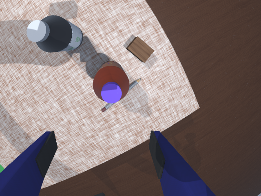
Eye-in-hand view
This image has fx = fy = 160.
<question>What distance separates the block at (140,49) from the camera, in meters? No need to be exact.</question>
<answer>around 0.35m</answer>
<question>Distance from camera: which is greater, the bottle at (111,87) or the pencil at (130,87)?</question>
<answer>the pencil</answer>
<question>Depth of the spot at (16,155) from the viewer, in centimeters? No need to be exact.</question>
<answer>around 44cm</answer>
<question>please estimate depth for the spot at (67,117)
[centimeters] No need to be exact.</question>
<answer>around 42cm</answer>
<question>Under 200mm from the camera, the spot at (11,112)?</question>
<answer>no</answer>
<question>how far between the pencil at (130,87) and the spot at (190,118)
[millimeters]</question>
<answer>around 1332mm</answer>
